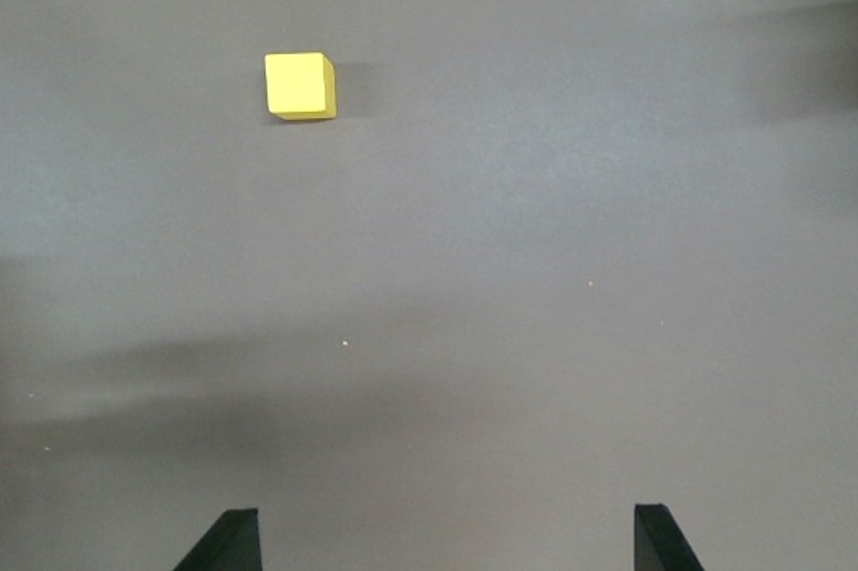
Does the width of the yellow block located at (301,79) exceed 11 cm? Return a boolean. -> False
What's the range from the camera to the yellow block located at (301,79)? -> 53.8 cm.
